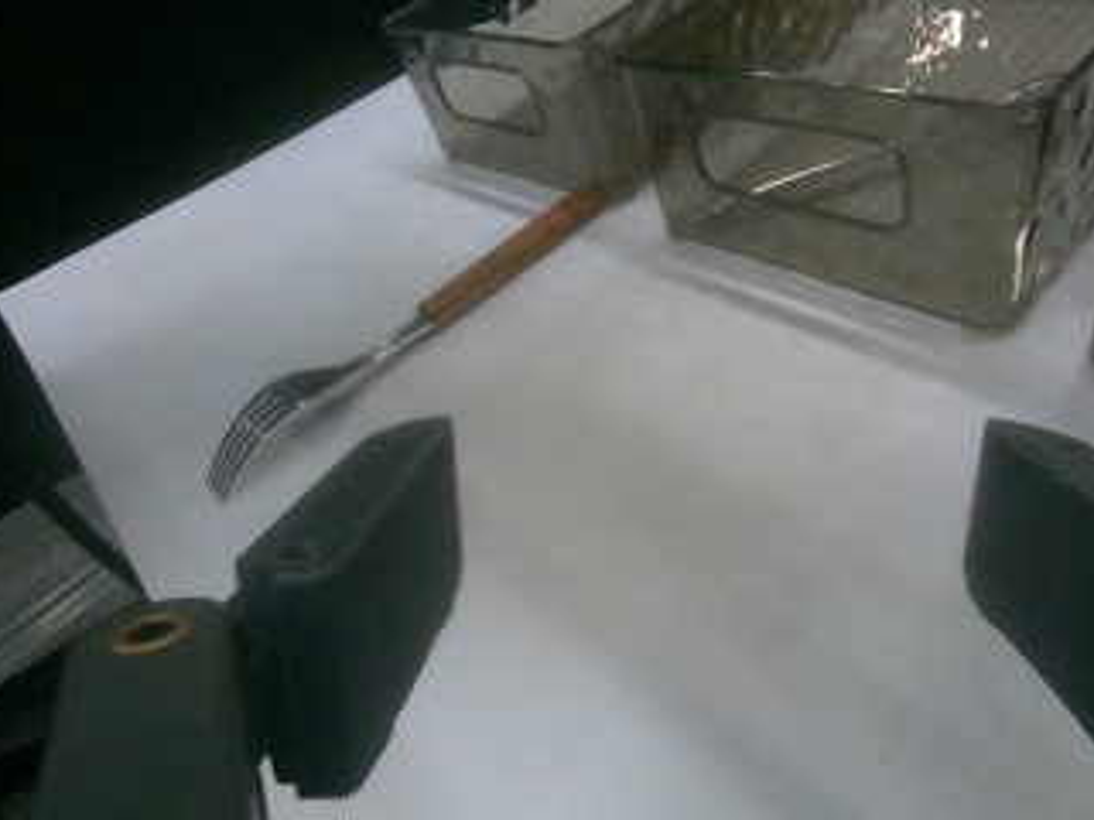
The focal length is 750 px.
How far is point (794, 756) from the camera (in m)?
0.166
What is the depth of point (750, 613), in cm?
19.2
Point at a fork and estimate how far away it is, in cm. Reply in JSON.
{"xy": [295, 394], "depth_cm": 28.1}
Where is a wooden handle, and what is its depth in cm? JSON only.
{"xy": [572, 213], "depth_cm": 33.6}
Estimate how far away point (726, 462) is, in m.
0.228
